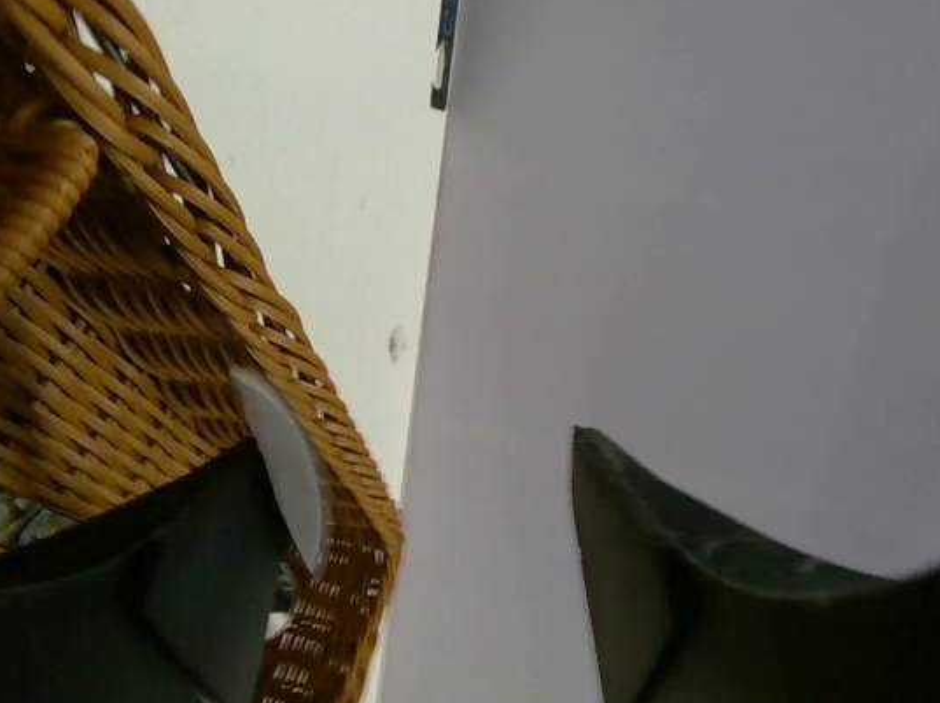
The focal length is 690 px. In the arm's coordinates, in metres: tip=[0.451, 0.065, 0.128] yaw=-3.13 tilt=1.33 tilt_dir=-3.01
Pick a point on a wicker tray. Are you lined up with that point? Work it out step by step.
Wicker tray: pixel (90, 285)
Spot straight below the gripper: (25, 361)
Gap right in the image ≈ 0.018 m
Gap up in the image ≈ 0.012 m
Image right, in the arm's axes = (cos(yaw), sin(yaw)) = (cos(-3.13), sin(-3.13)) = (-1.000, -0.012)
Image up, in the arm's axes = (-sin(yaw), cos(yaw)) = (0.012, -1.000)
Move = gap right × image right + gap up × image up = 0.018 × (-1.000, -0.012) + 0.012 × (0.012, -1.000) = (-0.018, -0.012) m
Target = tip + move = (0.451, 0.065) + (-0.018, -0.012) = (0.433, 0.053) m
Length of the move = √((-0.018)² + (-0.012)²) = 0.022 m
Lined up (within 0.02 m)? 0.022 ≥ 0.02, so no
